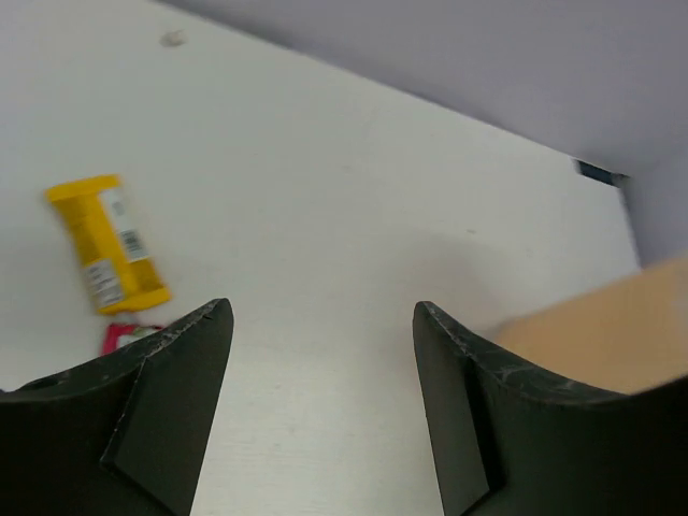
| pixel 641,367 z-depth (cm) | 30 |
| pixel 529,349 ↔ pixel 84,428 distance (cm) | 45 |
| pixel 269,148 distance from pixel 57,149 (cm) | 22 |
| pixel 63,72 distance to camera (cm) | 45 |
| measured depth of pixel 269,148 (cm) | 52 |
